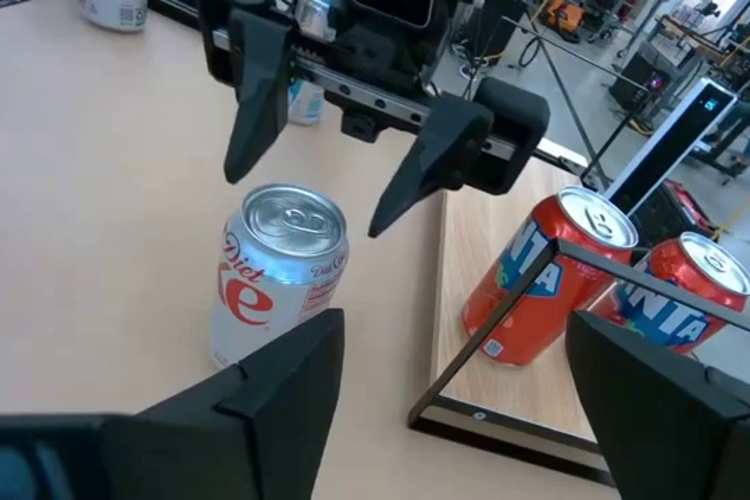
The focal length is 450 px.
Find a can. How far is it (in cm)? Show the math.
Position in the image: (285, 238)
Edge pixels: (217, 270), (335, 287)
Apparent span = sqrt((335 - 217)^2 + (287 - 270)^2) = 119 px
Actual span ≈ 6.1 cm
Depth = focal length * actual span / apparent span = 450 * 6.1 / 119 = 23.1 cm
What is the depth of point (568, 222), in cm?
25.5
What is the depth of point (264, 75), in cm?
20.5
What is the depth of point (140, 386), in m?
0.268
